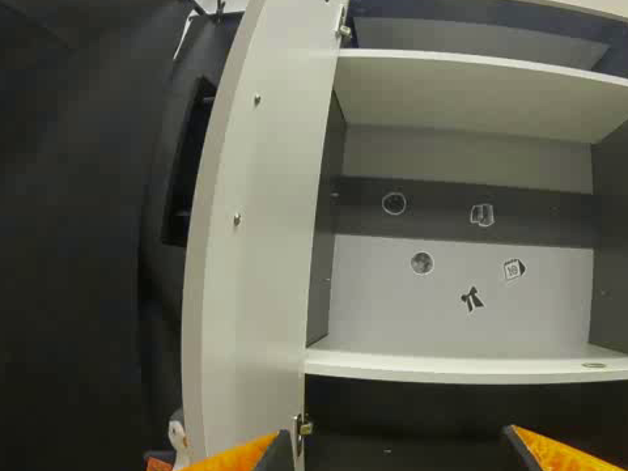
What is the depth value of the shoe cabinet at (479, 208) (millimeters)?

Around 702 millimeters.

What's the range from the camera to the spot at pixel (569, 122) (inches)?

Around 23.2 inches.

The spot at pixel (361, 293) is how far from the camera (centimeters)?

Around 73.0 centimeters.

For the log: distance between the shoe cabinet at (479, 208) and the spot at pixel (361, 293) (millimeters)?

Around 274 millimeters.

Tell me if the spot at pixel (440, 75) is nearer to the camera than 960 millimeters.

Yes.

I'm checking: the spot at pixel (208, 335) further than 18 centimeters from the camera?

Yes.

